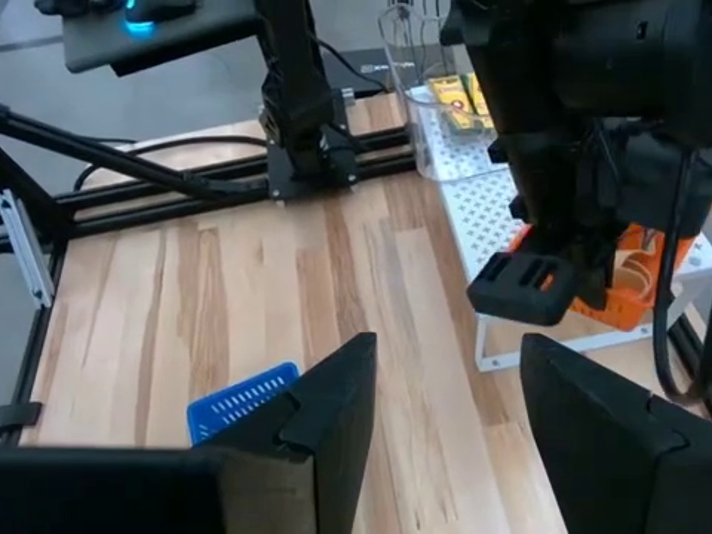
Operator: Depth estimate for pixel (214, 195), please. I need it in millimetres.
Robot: 692
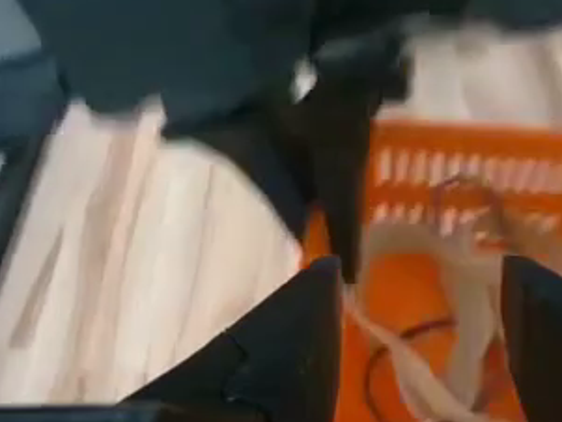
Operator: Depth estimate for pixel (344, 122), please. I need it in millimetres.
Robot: 178
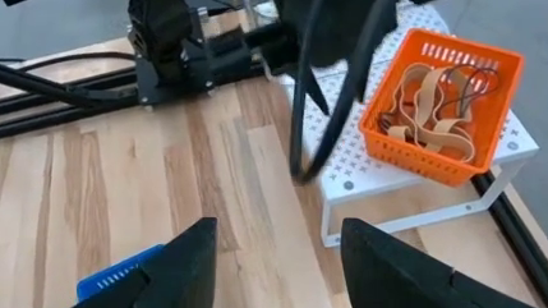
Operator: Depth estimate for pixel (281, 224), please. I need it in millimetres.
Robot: 551
